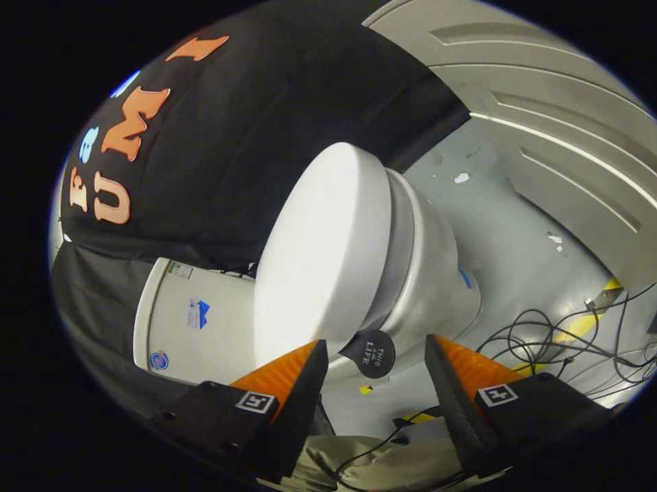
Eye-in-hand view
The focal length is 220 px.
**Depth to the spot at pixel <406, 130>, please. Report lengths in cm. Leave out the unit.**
79.2

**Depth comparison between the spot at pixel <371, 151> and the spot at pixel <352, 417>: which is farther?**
spot at pixel <371, 151>

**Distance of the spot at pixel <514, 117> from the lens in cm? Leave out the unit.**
17.5

